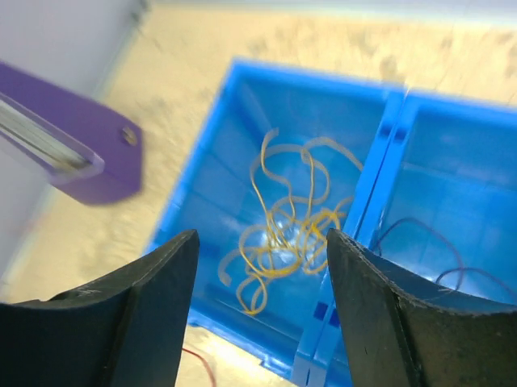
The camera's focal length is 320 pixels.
How far away from the viewer does the blue bin seen at (202, 181) sit? 282 millimeters
do i go right to grab the blue bin seen at (202, 181)? No
